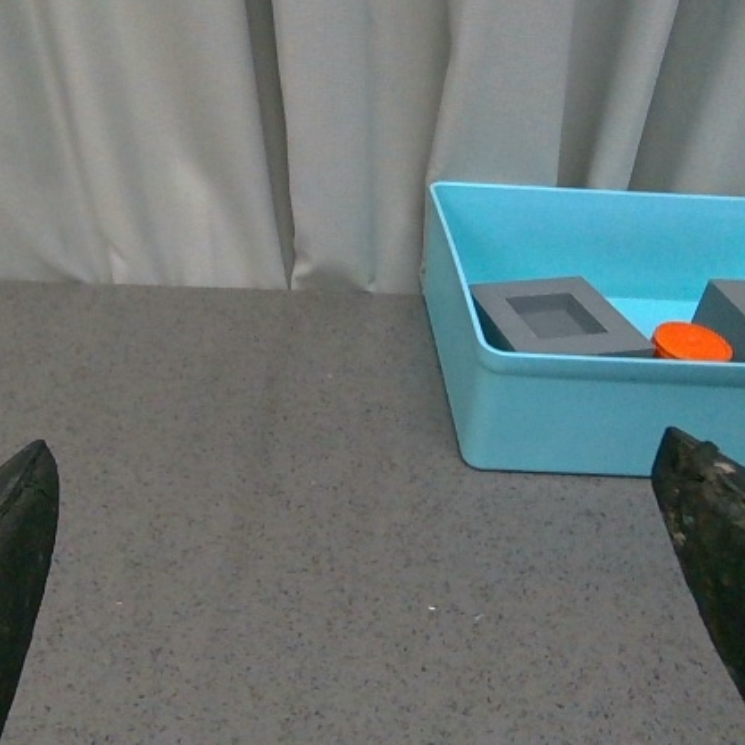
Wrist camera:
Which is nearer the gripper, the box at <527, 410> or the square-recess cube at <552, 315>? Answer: the box
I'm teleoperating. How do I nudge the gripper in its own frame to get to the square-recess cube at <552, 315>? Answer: right: 17.6 cm, down: 16.8 cm, forward: 34.3 cm
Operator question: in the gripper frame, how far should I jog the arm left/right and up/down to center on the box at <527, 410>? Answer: right: 13.8 cm, down: 18.8 cm
